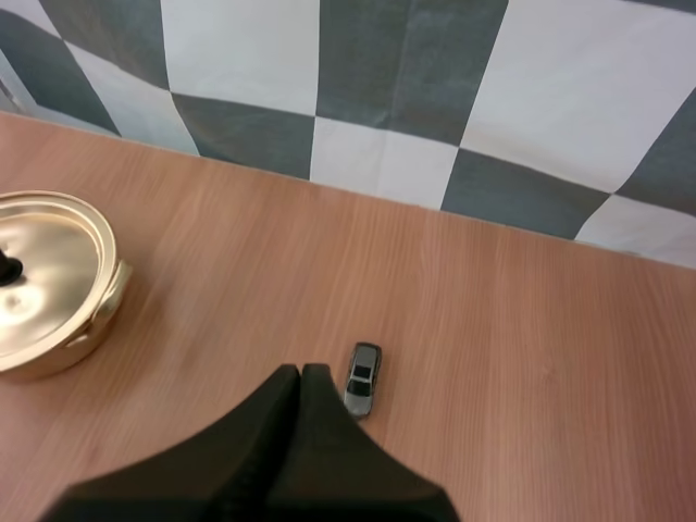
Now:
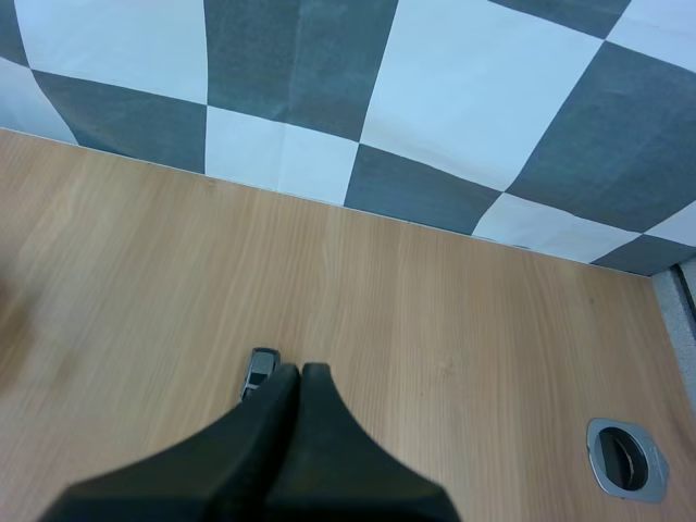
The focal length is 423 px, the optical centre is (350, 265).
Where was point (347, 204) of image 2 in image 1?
[444, 208]
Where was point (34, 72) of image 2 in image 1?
[172, 94]
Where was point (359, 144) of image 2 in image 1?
[459, 148]
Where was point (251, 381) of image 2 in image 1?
[356, 373]
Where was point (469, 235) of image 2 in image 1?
[571, 239]
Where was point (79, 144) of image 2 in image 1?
[201, 155]
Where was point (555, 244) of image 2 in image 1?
[671, 249]
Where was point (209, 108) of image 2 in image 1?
[317, 118]
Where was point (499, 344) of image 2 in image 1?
[607, 353]
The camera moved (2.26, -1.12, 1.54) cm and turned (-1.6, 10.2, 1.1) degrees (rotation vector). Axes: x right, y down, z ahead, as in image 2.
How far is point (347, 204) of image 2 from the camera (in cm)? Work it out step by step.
Same point in image 1: (444, 208)
Lens distortion: small
Without the rotation = (444, 208) rotated by (1.6, -10.2, -1.1) degrees = (366, 196)
Shift in x = 366 - 347 = 19 px
Pixels from centre = 366 - 350 = 16 px
Depth = (focal length * move right - pixels from centre * move ahead) / shift = (423 * 2.26 - 16 * 1.54) / 19 = (955.98 - 24.64) / 19 = 931.34 / 19 = 49.0 cm
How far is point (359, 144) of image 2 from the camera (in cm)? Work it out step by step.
Same point in image 1: (459, 148)
Lens distortion: small
Without the rotation = (459, 148) rotated by (1.6, -10.2, -1.1) degrees = (380, 137)
Shift in x = 380 - 359 = 21 px
Pixels from centre = 380 - 350 = 30 px
Depth = (focal length * move right - pixels from centre * move ahead) / shift = (423 * 2.26 - 30 * 1.54) / 21 = (955.98 - 46.2) / 21 = 909.78 / 21 = 43.3 cm
